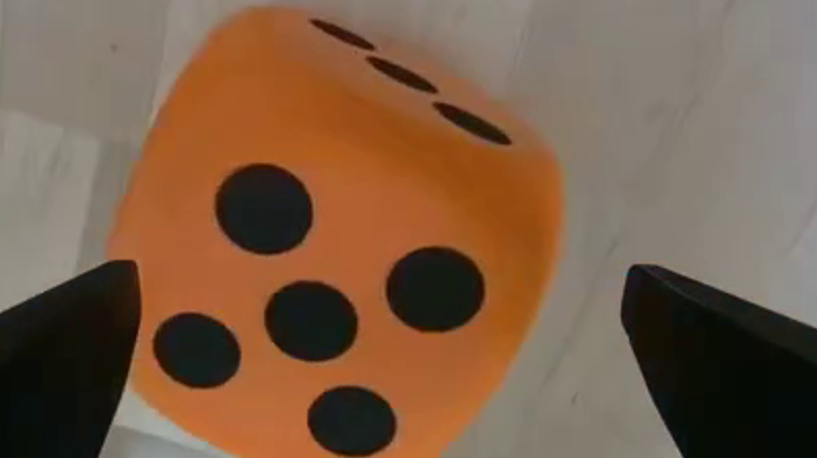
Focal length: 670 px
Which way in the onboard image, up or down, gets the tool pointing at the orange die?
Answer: up
